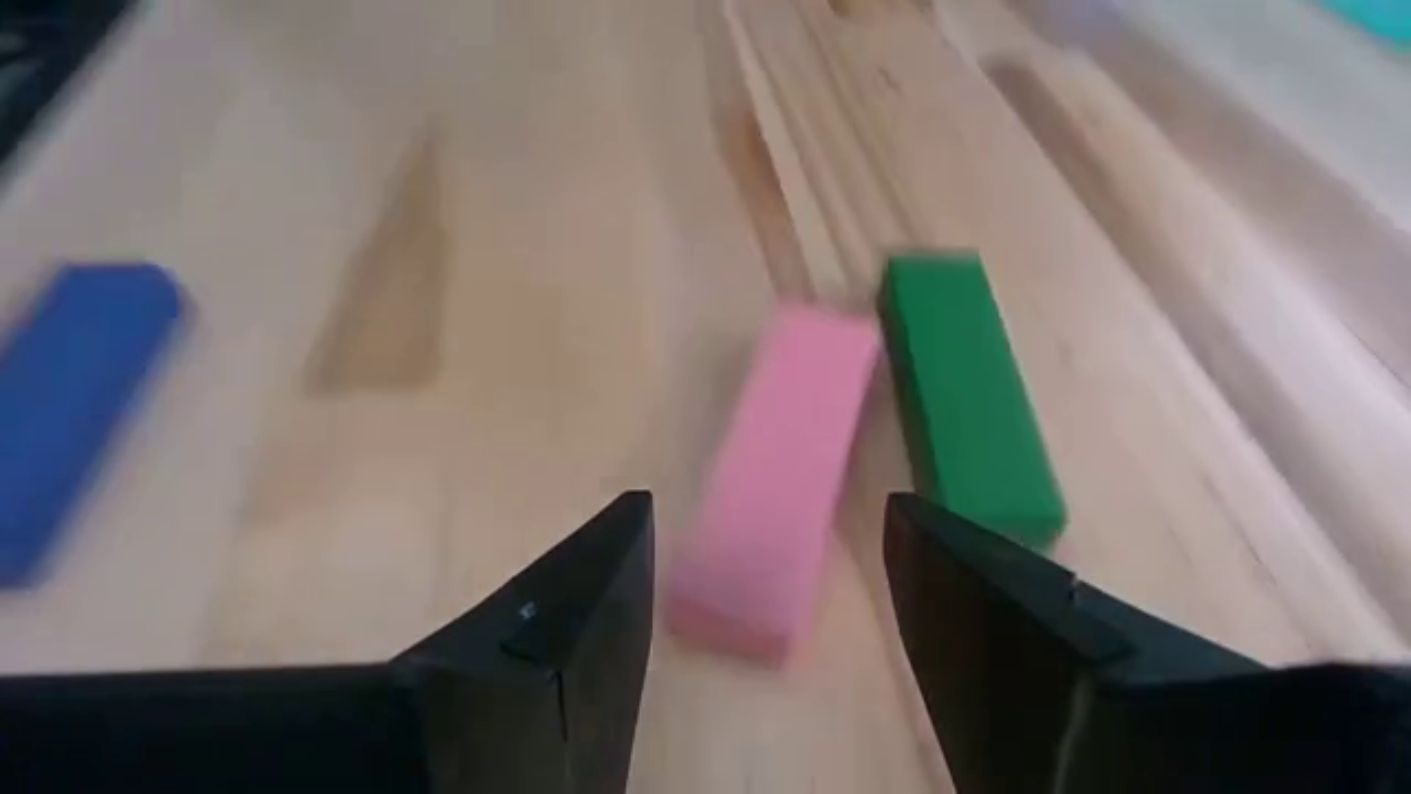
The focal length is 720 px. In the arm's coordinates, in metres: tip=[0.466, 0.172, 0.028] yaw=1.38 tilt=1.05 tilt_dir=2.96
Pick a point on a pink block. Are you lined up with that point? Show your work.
Pink block: at (774, 477)
Where the gripper would land if lowered straight down: (783, 577)
Offset right in the image: about -0.001 m
Offset up in the image: about 0.020 m
Image right, in the arm's axes = (cos(yaw), sin(yaw)) = (cos(1.38), sin(1.38)) = (0.190, 0.982)
Image up, in the arm's axes = (-sin(yaw), cos(yaw)) = (-0.982, 0.190)
Move = offset right * image right + offset up * image up = -0.001 * (0.190, 0.982) + 0.020 * (-0.982, 0.190) = (-0.020, 0.003) m
Goal = tip + move = (0.466, 0.172) + (-0.020, 0.003) = (0.446, 0.175) m
Length of the move = sqrt((-0.020)^2 + 0.003^2) = 0.02022 m
Lined up (within 0.02 m)? 0.02022 >= 0.02, so no
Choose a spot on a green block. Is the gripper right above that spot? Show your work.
Green block: at (966, 391)
Where the gripper would land if lowered straight down: (783, 577)
Offset right in the image: about 0.041 m
Offset up in the image: about 0.042 m
Image right, in the arm's axes = (cos(yaw), sin(yaw)) = (cos(1.38), sin(1.38)) = (0.190, 0.982)
Image up, in the arm's axes = (-sin(yaw), cos(yaw)) = (-0.982, 0.190)
Move = offset right * image right + offset up * image up = 0.041 * (0.190, 0.982) + 0.042 * (-0.982, 0.190) = (-0.033, 0.048) m
Goal = tip + move = (0.466, 0.172) + (-0.033, 0.048) = (0.433, 0.220) m
Length of the move = sqrt((-0.033)^2 + 0.048^2) = 0.058 m
Lined up (within 0.02 m)? 0.058 >= 0.02, so no
